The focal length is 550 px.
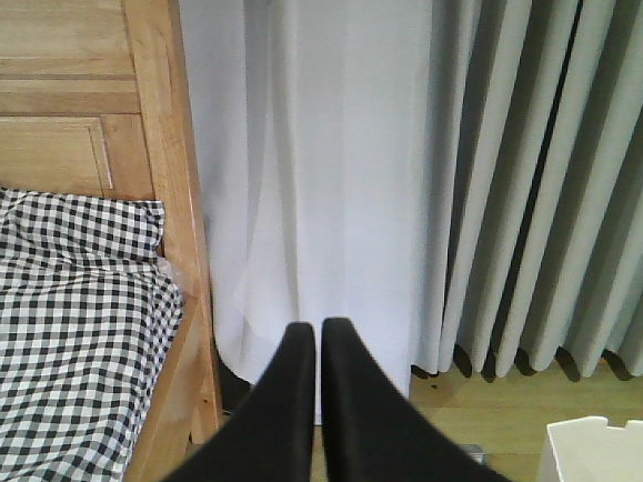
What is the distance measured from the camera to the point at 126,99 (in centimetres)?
82.4

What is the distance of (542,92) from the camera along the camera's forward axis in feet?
3.310

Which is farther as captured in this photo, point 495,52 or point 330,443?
point 495,52

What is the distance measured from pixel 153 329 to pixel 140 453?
168 mm

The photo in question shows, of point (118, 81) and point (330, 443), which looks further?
point (118, 81)

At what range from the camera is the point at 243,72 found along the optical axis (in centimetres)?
93.9

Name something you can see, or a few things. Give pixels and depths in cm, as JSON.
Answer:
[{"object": "bed post", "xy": [167, 200], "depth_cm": 90.4}]

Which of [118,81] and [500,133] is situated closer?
[118,81]

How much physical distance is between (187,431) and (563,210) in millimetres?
869

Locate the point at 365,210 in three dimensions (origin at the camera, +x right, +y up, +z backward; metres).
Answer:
(0.082, 0.056, -1.015)

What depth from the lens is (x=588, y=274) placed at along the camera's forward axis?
4.256ft

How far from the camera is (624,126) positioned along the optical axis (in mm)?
1049

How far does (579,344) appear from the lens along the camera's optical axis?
1.371 meters

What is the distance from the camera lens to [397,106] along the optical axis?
93.3 cm

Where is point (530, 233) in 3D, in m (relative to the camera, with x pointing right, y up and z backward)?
(0.434, 0.015, -1.155)

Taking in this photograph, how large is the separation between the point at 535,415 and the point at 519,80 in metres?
0.765

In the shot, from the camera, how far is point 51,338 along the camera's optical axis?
0.707 m

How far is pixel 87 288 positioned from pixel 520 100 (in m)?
0.833
